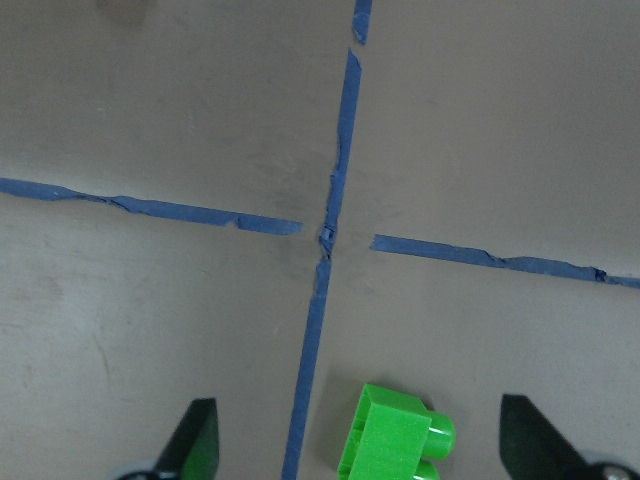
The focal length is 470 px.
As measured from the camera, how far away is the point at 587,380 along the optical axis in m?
0.305

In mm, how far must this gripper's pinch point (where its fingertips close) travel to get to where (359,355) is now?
141

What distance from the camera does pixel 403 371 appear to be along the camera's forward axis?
0.988 ft

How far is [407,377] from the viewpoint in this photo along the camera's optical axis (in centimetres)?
30.1

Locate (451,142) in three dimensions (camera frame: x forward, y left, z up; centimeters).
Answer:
(29.2, -8.1, 6.1)

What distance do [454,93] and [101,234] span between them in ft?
0.778

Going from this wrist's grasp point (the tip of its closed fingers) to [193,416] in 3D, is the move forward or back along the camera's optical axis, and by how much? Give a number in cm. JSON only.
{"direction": "back", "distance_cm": 2.8}

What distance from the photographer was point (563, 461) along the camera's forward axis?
4.32 inches

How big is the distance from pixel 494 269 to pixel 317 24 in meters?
0.189

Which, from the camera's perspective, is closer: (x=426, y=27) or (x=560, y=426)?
(x=426, y=27)

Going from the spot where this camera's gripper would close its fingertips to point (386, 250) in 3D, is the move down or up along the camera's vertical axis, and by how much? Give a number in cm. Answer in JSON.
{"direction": "up", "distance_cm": 5.1}

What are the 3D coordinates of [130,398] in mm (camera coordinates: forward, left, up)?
(298, 123, -102)

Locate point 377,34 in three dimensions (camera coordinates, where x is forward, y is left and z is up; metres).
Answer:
(0.286, -0.034, 0.127)

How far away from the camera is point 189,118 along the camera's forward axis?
11.28 inches

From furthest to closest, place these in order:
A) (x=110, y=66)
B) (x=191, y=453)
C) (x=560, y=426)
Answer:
(x=560, y=426) > (x=110, y=66) > (x=191, y=453)

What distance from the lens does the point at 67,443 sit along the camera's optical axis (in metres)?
0.299

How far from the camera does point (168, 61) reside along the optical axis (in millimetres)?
284

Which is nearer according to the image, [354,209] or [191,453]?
[191,453]

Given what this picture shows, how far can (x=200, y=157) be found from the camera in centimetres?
28.8

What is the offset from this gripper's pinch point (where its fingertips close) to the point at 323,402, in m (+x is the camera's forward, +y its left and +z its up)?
(0.141, 0.011, -0.048)

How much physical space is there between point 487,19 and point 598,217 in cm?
14.4

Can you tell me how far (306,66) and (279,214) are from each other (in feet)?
0.304

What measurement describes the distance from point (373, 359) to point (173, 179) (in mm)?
170

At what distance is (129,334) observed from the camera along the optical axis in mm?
295

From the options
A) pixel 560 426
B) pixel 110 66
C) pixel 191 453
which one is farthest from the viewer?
pixel 560 426

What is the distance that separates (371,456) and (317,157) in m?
0.181

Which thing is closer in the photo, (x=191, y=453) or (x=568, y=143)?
(x=191, y=453)
